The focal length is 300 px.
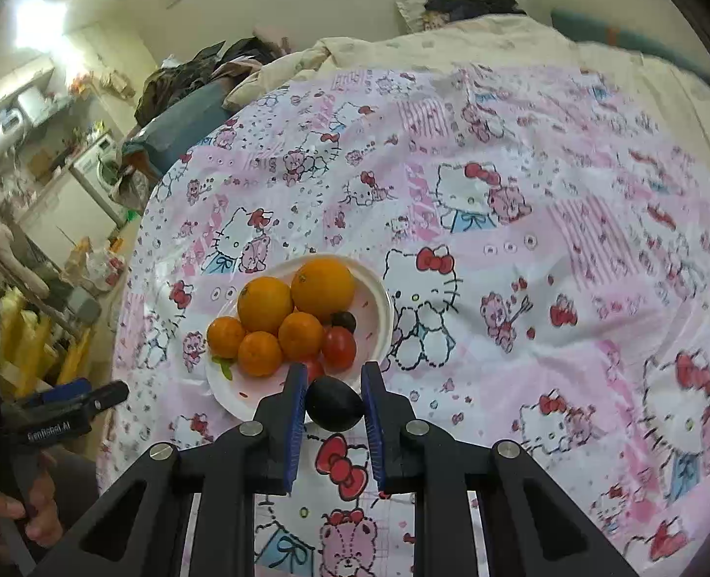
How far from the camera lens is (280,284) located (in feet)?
0.96

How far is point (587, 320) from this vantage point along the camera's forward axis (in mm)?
206

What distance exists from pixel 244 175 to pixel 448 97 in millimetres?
390

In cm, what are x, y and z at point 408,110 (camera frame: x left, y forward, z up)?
(-9.6, 45.1, 30.6)

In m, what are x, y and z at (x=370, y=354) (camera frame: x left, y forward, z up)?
(-0.013, 0.254, -0.057)

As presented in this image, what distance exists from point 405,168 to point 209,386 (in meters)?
0.38

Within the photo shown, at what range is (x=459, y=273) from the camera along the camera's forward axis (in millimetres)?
273

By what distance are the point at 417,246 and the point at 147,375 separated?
348 millimetres

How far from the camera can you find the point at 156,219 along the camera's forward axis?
459 mm

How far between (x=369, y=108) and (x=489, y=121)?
281 millimetres

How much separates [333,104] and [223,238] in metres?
0.38

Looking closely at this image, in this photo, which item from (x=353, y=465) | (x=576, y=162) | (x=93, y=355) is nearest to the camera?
(x=353, y=465)

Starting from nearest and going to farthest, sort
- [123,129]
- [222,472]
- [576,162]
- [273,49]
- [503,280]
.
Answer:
[222,472]
[503,280]
[576,162]
[273,49]
[123,129]

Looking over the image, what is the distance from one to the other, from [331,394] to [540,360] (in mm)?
196

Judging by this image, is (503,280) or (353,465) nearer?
(353,465)

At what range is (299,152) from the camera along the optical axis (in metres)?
0.47

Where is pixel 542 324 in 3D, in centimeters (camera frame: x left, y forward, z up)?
(-16.7, 22.9, -3.1)

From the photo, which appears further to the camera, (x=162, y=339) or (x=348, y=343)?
(x=162, y=339)

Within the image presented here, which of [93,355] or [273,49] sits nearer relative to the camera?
[273,49]

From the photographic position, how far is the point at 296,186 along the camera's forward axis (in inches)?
17.78

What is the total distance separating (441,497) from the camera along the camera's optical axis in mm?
53

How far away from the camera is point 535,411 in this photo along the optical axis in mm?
187

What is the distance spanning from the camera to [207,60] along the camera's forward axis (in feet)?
2.22
